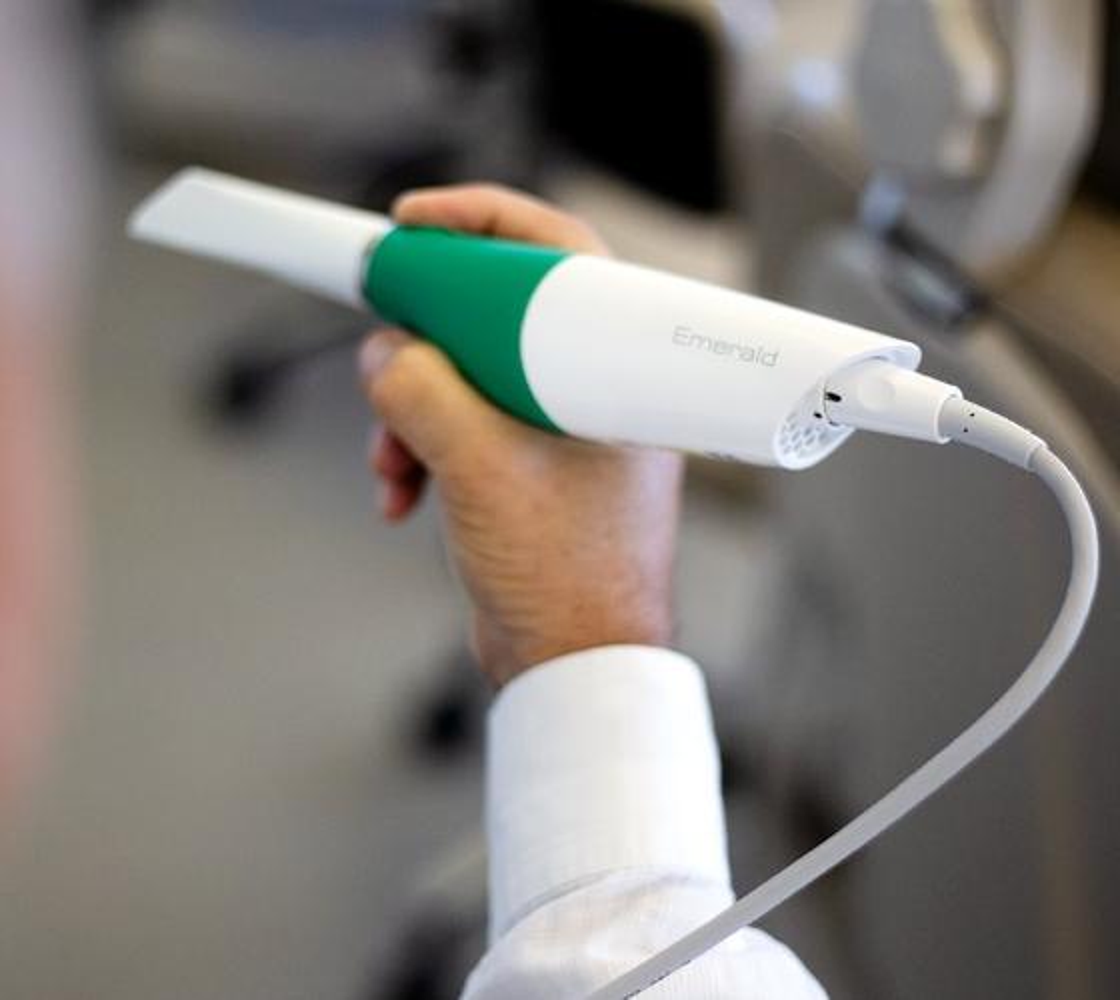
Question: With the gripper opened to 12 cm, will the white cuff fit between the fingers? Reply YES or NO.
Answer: YES

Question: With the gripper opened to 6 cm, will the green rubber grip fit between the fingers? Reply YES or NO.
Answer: YES

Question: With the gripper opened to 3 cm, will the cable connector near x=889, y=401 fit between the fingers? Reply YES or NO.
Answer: YES

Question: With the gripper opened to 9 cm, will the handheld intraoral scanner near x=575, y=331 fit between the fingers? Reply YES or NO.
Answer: YES

